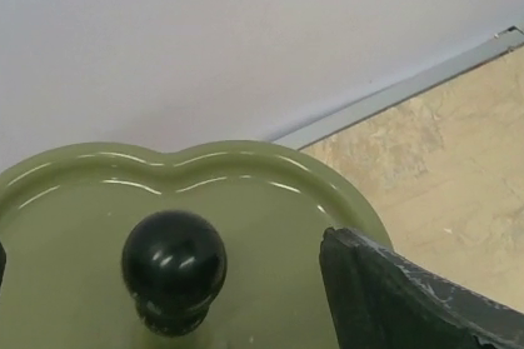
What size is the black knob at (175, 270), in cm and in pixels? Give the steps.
True size ≈ 2.8 cm
Edge pixels: (130, 291), (224, 248)
Size in pixels = √((224 − 130)² + (291 − 248)²) = 103 px
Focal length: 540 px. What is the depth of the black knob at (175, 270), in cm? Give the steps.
Distance = focal length × true size ÷ size in pixels = 540 × 2.8 ÷ 103 = 14.7 cm
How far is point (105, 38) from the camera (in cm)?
37.5
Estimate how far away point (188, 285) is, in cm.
14.2
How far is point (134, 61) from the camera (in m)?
0.404
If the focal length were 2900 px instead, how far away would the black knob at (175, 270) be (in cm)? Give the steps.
Distance = focal length × true size ÷ size in pixels = 2900 × 2.8 ÷ 103 = 78.8 cm
